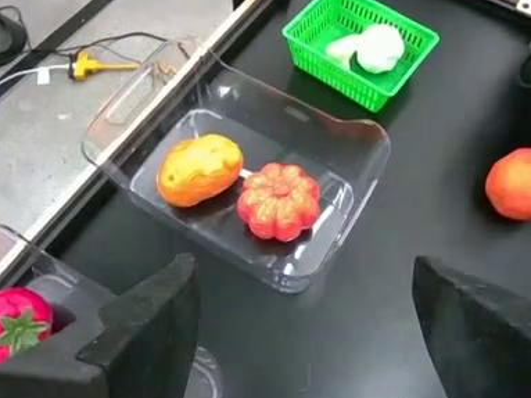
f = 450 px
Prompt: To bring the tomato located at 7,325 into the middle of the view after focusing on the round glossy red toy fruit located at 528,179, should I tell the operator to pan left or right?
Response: left

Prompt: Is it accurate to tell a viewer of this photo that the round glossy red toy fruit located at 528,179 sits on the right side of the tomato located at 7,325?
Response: yes

